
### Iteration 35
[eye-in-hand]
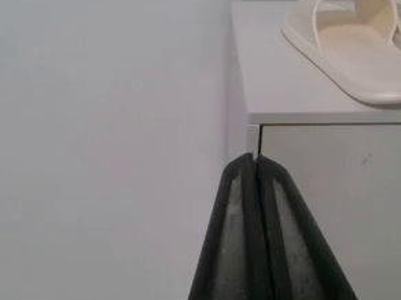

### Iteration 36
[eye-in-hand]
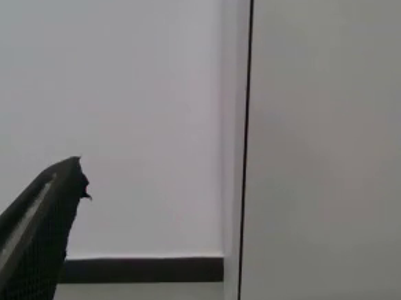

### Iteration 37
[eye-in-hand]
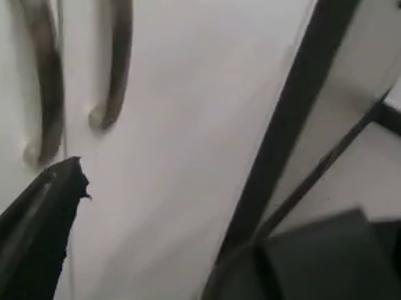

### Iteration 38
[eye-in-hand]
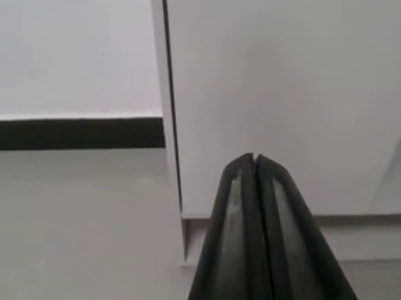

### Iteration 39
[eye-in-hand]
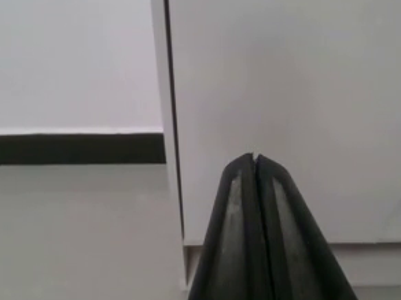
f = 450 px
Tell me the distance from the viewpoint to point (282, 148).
In camera coordinates, point (282, 148) has a depth of 43.9cm.
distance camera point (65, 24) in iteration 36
The estimated depth of point (65, 24) in iteration 36 from the camera is 65.7cm.
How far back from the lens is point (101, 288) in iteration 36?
The camera is separated from point (101, 288) in iteration 36 by 92.2cm.
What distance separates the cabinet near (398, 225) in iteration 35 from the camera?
From the look of it, the cabinet near (398, 225) in iteration 35 is 40.2cm from the camera.
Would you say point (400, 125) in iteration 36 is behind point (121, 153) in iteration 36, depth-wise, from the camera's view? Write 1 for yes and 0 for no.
0
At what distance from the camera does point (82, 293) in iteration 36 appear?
Seen from the camera, point (82, 293) in iteration 36 lies at a depth of 91.3cm.
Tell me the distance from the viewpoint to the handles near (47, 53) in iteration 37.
Relative to the camera, the handles near (47, 53) in iteration 37 sits at a depth of 20.6cm.
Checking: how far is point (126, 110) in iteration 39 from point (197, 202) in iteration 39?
The 3D distance between point (126, 110) in iteration 39 and point (197, 202) in iteration 39 comes to 29.4cm.
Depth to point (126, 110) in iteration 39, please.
The distance between the lens and point (126, 110) in iteration 39 is 74.0cm.
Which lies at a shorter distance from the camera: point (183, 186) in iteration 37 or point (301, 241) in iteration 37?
Of point (183, 186) in iteration 37 and point (301, 241) in iteration 37, the camera is closer to point (301, 241) in iteration 37.
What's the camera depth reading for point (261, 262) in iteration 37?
From where the picture was taken, point (261, 262) in iteration 37 is about 31.3cm away.
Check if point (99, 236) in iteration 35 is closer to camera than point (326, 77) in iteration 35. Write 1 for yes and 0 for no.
0
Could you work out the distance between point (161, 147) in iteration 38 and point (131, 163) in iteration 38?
A string stretched from point (161, 147) in iteration 38 to point (131, 163) in iteration 38 would measure 6.4cm.
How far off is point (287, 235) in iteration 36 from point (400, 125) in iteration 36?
A string stretched from point (400, 125) in iteration 36 to point (287, 235) in iteration 36 would measure 17.4cm.
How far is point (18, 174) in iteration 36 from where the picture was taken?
The camera sees point (18, 174) in iteration 36 at a depth of 78.6cm.
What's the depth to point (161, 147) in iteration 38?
The picture puts point (161, 147) in iteration 38 at a depth of 84.4cm.
